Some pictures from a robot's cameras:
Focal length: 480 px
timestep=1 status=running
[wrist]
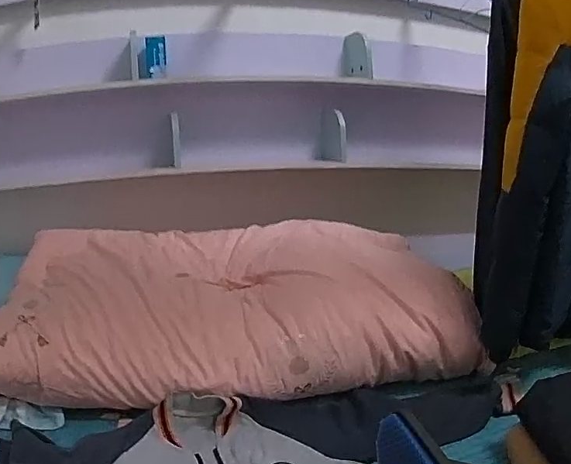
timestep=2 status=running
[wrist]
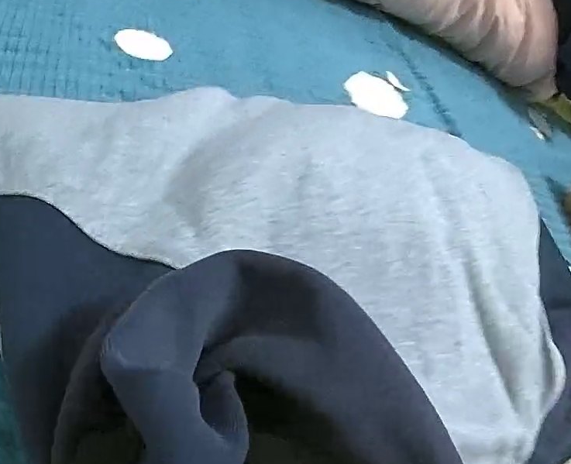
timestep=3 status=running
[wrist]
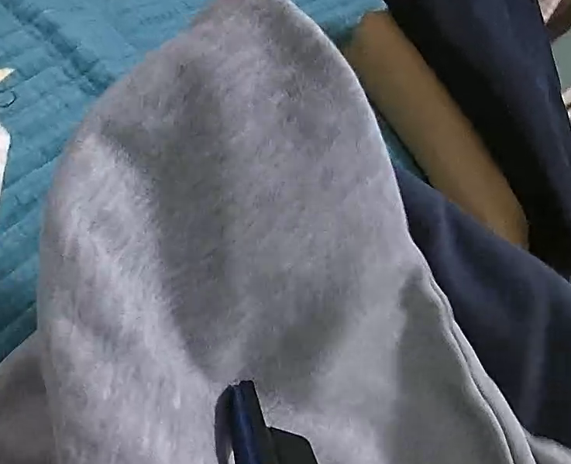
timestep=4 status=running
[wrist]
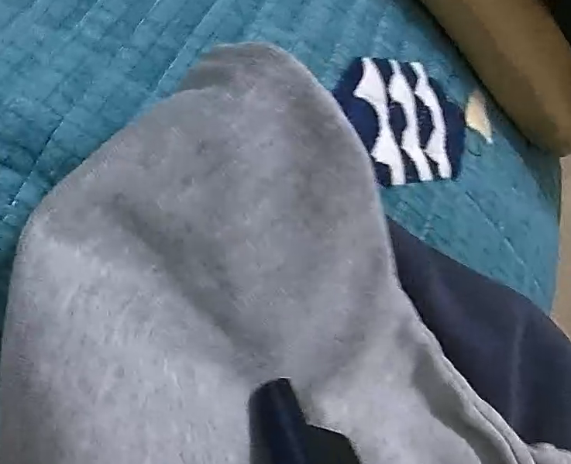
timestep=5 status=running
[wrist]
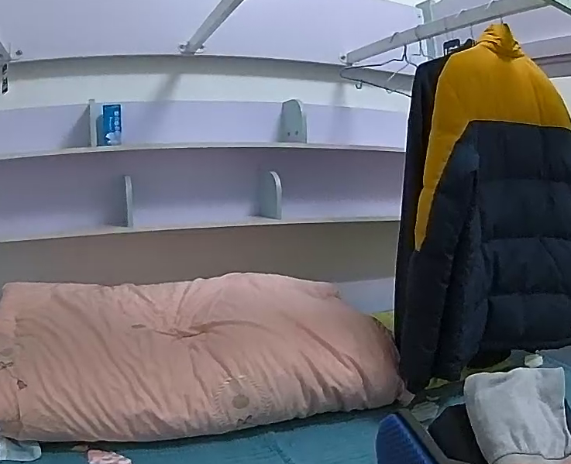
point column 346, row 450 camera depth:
89 cm
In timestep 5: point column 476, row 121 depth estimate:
89 cm
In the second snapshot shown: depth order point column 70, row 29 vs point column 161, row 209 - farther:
point column 70, row 29
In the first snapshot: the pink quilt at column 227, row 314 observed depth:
81 cm
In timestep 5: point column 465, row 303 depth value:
91 cm
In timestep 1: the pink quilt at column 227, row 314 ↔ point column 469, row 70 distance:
119 cm
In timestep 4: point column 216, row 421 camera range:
9 cm
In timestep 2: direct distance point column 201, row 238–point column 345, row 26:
42 cm
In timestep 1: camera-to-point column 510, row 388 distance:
81 cm
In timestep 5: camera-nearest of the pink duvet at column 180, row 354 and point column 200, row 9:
the pink duvet at column 180, row 354
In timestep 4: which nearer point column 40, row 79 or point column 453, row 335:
point column 40, row 79
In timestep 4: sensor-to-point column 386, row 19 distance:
23 cm
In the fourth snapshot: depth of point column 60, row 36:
13 cm
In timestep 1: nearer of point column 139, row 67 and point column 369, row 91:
point column 139, row 67
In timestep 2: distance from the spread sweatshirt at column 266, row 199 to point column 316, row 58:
26 cm
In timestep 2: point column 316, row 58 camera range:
43 cm
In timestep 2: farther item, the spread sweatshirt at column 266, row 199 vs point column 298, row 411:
the spread sweatshirt at column 266, row 199
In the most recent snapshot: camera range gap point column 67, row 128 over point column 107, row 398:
47 cm
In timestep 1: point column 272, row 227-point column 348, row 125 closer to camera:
point column 272, row 227
